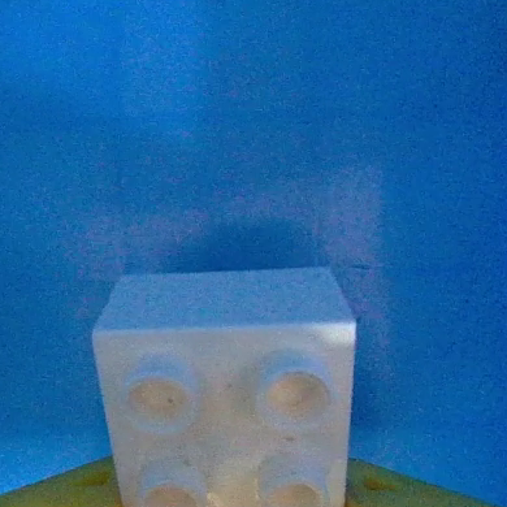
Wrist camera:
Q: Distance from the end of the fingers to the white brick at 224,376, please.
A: About 3.7 centimeters.
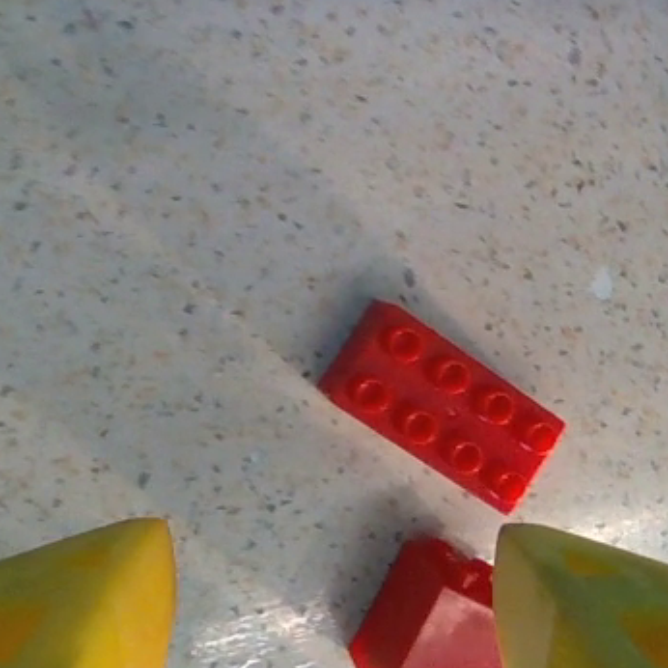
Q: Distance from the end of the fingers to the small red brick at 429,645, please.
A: About 12.2 centimeters.
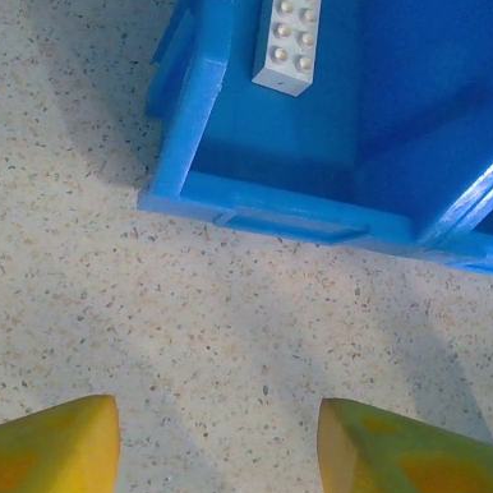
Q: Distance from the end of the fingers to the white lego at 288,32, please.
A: About 25.5 centimeters.
